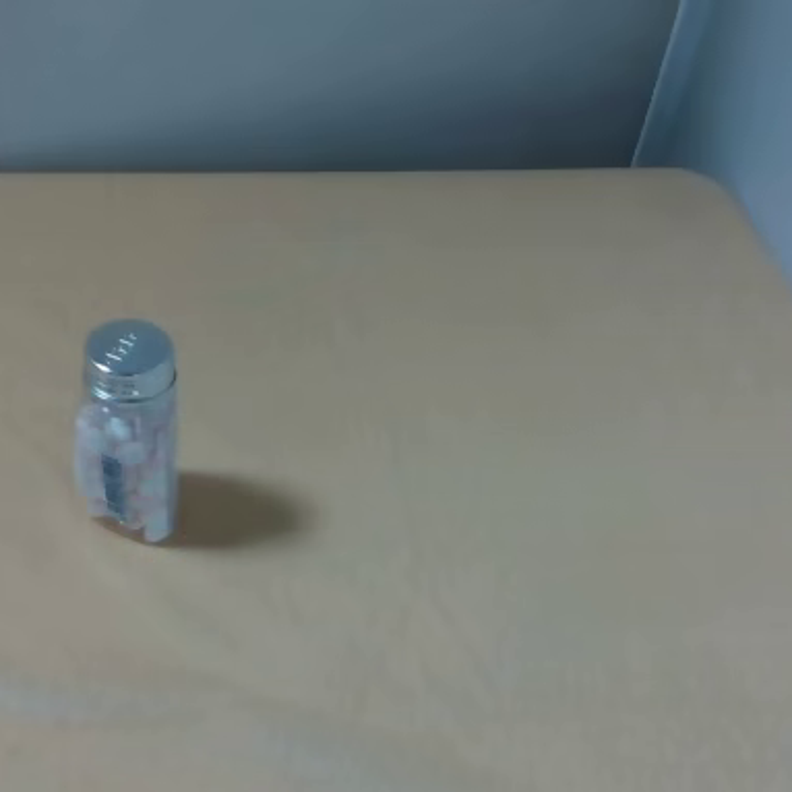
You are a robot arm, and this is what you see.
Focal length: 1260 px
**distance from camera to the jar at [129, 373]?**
43.4 centimeters

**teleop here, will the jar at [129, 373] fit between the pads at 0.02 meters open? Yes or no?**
No

